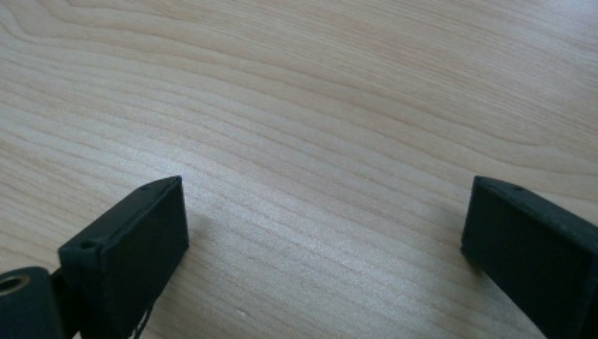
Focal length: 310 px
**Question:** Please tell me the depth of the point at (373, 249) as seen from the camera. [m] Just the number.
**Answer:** 0.097

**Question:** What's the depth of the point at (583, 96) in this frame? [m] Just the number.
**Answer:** 0.125

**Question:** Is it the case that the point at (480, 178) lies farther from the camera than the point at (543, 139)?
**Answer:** no

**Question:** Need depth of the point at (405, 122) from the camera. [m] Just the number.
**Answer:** 0.120

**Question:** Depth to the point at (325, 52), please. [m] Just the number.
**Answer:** 0.137

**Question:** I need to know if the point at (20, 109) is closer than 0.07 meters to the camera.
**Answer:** no

